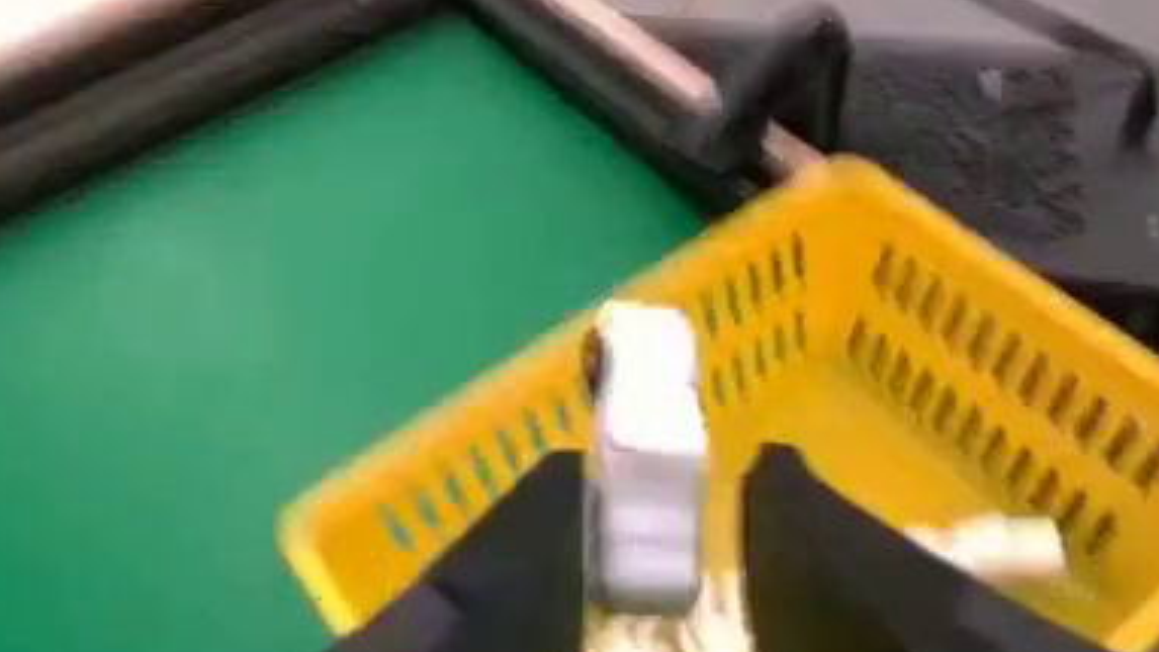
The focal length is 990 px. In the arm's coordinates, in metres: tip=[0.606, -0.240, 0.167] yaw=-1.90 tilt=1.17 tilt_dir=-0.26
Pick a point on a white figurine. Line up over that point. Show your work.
White figurine: at (647, 450)
Where the gripper would land: (662, 493)
Gap right in the picture: about -0.001 m
Gap up in the picture: about -0.004 m
Picture right, in the arm's axes = (cos(yaw), sin(yaw)) = (cos(-1.90), sin(-1.90)) = (-0.323, -0.946)
Picture up, in the arm's axes = (-sin(yaw), cos(yaw)) = (0.946, -0.323)
Move = gap right * picture right + gap up * picture up = -0.001 * (-0.323, -0.946) + (-0.004) * (0.946, -0.323) = (-0.003, 0.002) m
Goal = tip + move = (0.606, -0.240) + (-0.003, 0.002) = (0.603, -0.238) m
Distance to move = sqrt((-0.003)^2 + 0.002^2) = 0.004 m
Lined up already (within 0.02 m)? 0.004 < 0.02, so yes
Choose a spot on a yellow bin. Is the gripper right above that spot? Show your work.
Yellow bin: at (1020, 426)
Where the gripper would land: (662, 493)
Gap right in the picture: about 0.077 m
Gap up in the picture: about 0.077 m
Picture right, in the arm's axes = (cos(yaw), sin(yaw)) = (cos(-1.90), sin(-1.90)) = (-0.323, -0.946)
Picture up, in the arm's axes = (-sin(yaw), cos(yaw)) = (0.946, -0.323)
Move = gap right * picture right + gap up * picture up = 0.077 * (-0.323, -0.946) + 0.077 * (0.946, -0.323) = (0.048, -0.098) m
Goal = tip + move = (0.606, -0.240) + (0.048, -0.098) = (0.654, -0.338) m
Distance to move = sqrt(0.048^2 + (-0.098)^2) = 0.109 m
Lined up (within 0.02 m)? 0.109 >= 0.02, so no
